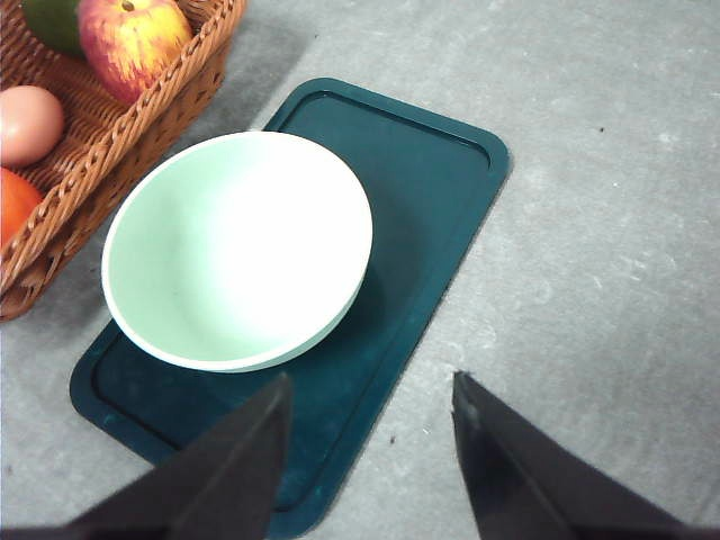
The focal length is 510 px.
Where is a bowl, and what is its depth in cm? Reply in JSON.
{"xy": [236, 252], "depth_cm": 30.1}
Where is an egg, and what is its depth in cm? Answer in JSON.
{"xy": [30, 113], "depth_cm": 32.5}
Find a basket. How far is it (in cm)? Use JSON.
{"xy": [114, 141], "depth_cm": 28.5}
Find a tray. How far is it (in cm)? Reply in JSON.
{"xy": [431, 171], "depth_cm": 32.6}
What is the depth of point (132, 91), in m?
0.326
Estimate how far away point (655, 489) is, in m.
0.240
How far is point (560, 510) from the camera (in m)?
0.070
